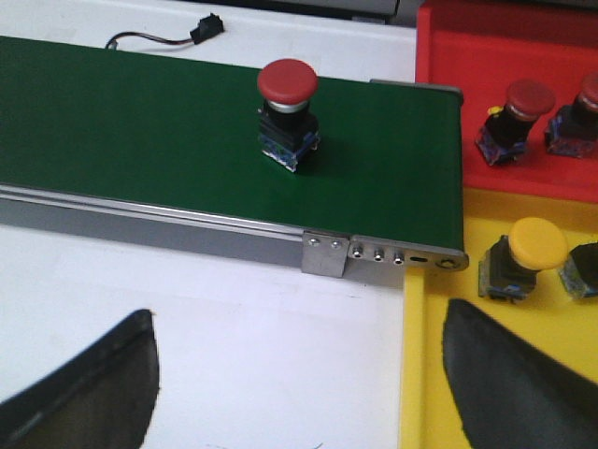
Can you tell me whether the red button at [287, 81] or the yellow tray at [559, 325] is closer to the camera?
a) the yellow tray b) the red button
b) the red button
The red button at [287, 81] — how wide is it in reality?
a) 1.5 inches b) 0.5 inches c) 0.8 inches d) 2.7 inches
a) 1.5 inches
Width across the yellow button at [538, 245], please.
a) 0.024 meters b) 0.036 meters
b) 0.036 meters
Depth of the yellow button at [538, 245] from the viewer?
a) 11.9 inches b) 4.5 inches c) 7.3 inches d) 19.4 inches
a) 11.9 inches
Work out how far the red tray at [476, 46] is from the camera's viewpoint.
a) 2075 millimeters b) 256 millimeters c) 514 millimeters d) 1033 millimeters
c) 514 millimeters
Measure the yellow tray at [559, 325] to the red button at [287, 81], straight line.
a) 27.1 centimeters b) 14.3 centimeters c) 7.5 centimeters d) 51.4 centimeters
a) 27.1 centimeters
